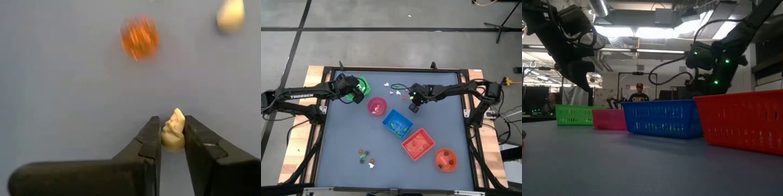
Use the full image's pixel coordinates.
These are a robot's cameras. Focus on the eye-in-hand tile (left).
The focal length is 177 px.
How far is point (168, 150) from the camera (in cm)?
10.0
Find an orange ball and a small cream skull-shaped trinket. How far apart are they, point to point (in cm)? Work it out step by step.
Orange ball: pixel (139, 37), depth ≈ 10.9 cm
Small cream skull-shaped trinket: pixel (171, 131), depth ≈ 9.9 cm
Difference in the image plane ≈ 5.9 cm
Depth difference = 10.9 - 9.9 = 1.0 cm
Total distance = √(difference in the image plane² + depth difference²) = √(5.9² + 1.0²) = 6.0 cm
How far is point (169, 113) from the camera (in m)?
0.115
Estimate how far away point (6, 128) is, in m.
0.111
